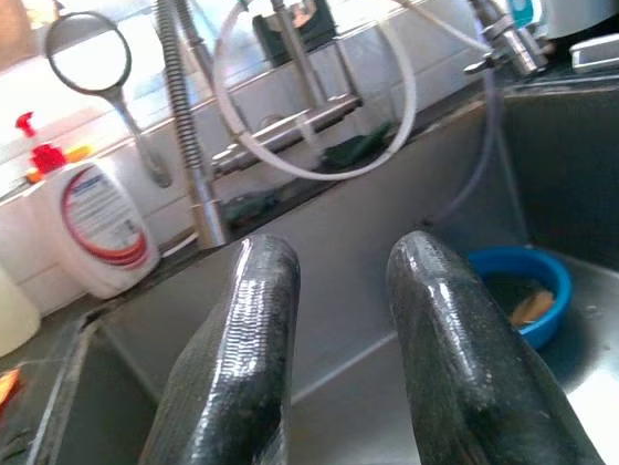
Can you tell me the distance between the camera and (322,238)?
1.638 ft

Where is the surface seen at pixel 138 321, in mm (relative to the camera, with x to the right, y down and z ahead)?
(-174, 90, 449)

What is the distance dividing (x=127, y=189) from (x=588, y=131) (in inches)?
19.11

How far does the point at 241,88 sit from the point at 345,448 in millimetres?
405

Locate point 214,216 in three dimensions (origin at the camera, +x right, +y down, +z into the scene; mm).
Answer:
(-66, -12, 311)

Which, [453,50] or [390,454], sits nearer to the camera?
[390,454]

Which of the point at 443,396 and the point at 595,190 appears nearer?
the point at 443,396

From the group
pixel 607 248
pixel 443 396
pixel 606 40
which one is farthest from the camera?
pixel 607 248

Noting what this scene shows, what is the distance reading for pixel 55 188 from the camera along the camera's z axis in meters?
0.411

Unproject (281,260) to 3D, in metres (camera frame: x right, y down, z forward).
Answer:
(-0.005, 0.005, 0.085)

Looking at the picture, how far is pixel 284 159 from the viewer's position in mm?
481

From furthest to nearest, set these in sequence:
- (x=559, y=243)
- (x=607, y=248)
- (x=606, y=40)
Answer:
(x=559, y=243) > (x=607, y=248) > (x=606, y=40)

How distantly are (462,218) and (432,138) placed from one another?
112mm

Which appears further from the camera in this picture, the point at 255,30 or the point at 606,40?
the point at 255,30

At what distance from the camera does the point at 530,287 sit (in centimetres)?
50.2

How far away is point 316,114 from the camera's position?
481 millimetres

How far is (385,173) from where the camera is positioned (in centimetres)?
50.9

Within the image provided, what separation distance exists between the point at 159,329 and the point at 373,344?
0.258m

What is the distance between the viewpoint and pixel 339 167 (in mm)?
494

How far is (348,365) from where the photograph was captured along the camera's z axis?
0.547 metres

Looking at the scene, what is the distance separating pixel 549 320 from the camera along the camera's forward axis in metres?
0.427

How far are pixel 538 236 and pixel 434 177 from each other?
167 mm

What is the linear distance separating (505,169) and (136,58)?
1.516ft
